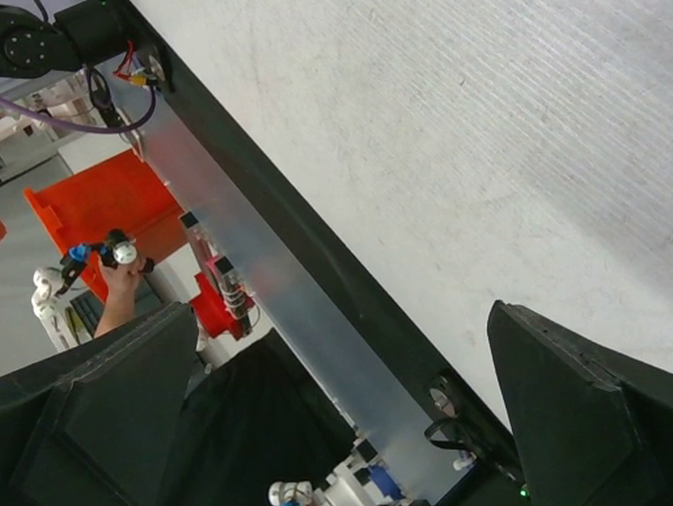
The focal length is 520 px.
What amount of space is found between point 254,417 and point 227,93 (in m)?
0.85

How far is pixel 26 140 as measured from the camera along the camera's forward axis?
3066 mm

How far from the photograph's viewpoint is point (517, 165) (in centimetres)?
20.5

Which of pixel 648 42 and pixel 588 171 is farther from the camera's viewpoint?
pixel 588 171

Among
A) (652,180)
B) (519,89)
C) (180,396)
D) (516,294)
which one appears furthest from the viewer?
(516,294)

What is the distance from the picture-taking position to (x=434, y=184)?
262 millimetres

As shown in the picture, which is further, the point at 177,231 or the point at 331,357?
the point at 177,231

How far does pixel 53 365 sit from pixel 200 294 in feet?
3.89

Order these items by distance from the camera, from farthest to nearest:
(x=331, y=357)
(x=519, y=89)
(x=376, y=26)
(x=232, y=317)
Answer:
(x=232, y=317), (x=331, y=357), (x=376, y=26), (x=519, y=89)

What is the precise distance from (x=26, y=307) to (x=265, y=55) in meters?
2.99

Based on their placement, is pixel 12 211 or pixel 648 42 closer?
pixel 648 42

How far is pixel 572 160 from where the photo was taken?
181 mm

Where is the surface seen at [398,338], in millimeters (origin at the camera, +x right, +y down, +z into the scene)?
(53, 73, 442)

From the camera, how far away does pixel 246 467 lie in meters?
1.08

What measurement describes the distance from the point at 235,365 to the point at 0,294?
2249 mm

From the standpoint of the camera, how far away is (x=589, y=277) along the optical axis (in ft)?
0.68

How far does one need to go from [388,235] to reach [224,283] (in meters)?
0.72

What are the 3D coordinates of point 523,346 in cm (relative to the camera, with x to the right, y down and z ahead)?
(4.3, 2.2, 12.0)

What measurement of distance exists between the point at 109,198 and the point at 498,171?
132.1 cm

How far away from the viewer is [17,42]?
49.8 cm

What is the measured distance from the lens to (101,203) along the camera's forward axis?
134.6cm

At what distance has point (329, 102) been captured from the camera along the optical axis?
303 millimetres

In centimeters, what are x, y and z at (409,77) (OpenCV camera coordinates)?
(3.3, -7.9, 22.9)
